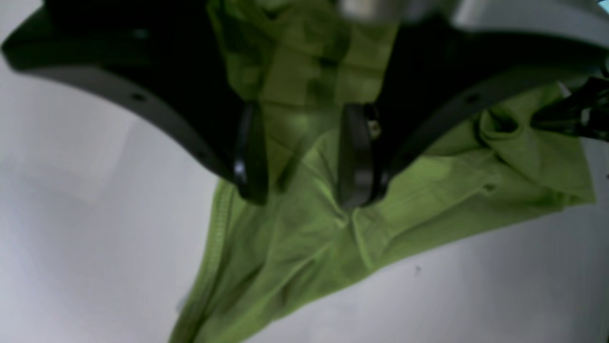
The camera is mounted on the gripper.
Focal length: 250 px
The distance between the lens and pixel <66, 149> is 3.9 in.
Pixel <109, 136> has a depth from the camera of 4.2 in.
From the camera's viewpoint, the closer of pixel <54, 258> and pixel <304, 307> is pixel <54, 258>.
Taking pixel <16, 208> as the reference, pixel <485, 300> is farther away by 5.0 in.
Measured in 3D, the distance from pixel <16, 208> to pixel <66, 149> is 1.0 in.
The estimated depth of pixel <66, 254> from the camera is 3.7 in.
